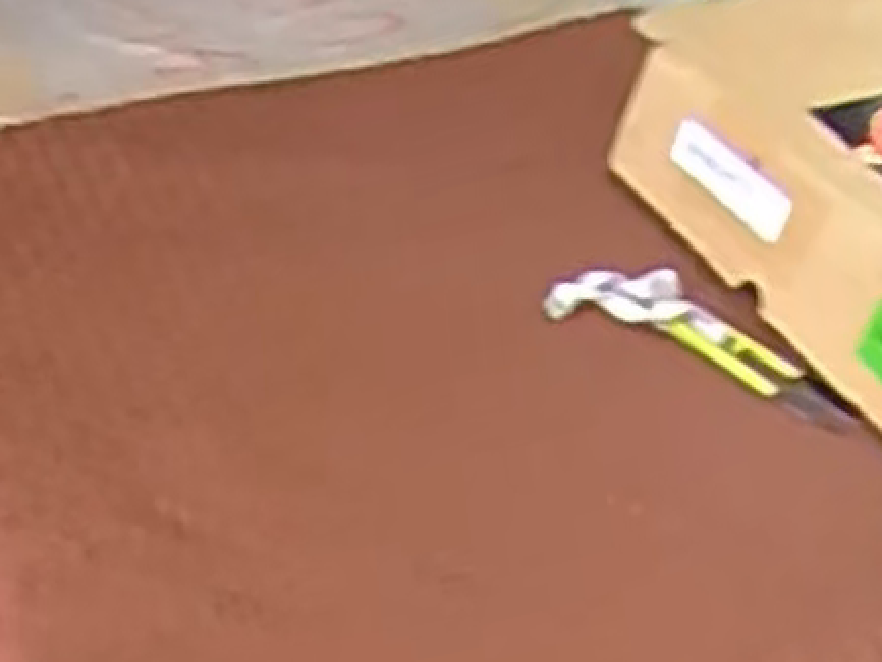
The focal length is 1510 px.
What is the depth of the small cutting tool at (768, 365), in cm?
67.6
